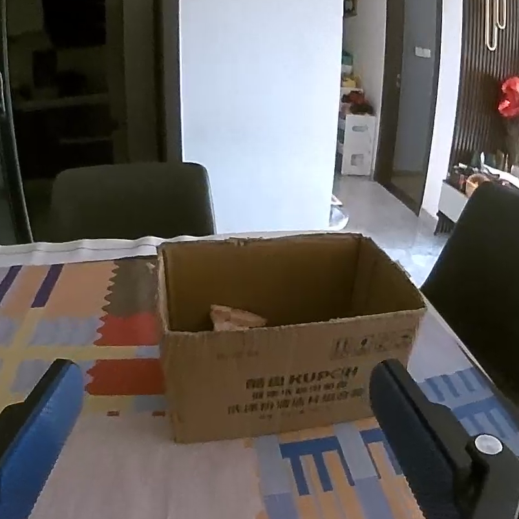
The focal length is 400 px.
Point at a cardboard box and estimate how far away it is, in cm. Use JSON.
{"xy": [289, 340], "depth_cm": 30.0}
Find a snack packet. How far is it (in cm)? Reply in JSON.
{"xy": [234, 317], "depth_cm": 44.3}
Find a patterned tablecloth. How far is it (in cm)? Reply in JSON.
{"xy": [128, 501], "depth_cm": 29.8}
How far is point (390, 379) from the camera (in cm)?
10.0
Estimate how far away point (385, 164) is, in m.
3.468
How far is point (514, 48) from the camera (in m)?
1.854
